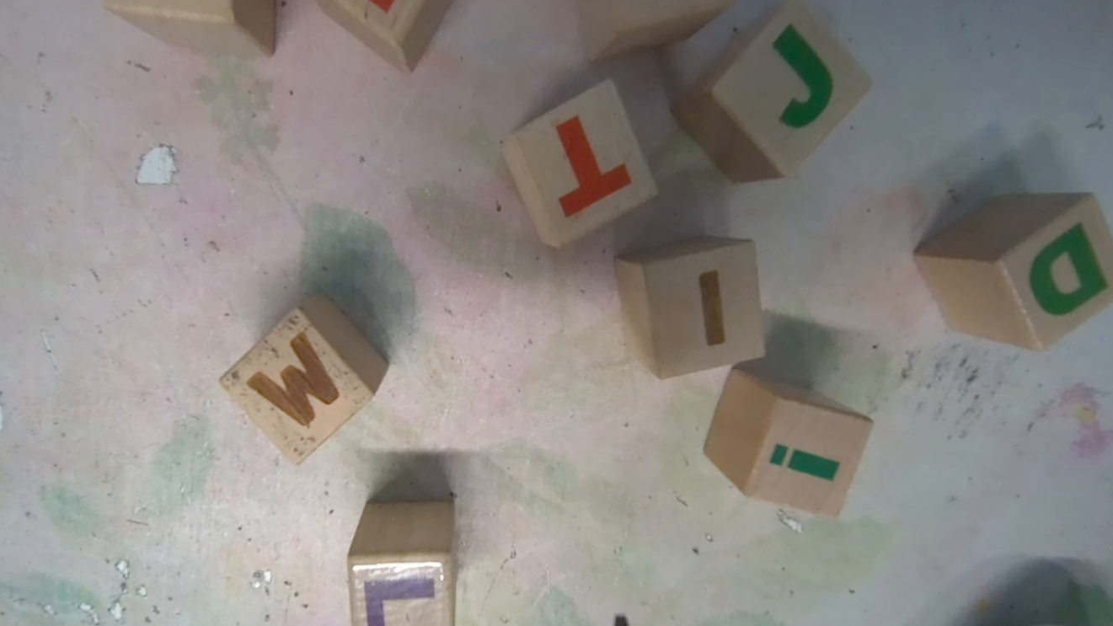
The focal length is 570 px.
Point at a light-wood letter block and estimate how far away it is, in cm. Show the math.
Position in the image: (1024, 270)
Edge pixels: (989, 200), (1061, 337)
Span in pixels = sqrt((1061 - 989)**2 + (337 - 200)**2) = 155 px
Actual span ~ 4.2 cm
Depth = focal length * actual span / span in pixels = 570 * 4.2 / 155 = 15.4 cm
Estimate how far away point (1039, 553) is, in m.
0.203
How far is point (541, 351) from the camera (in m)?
0.181
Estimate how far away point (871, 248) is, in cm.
17.9
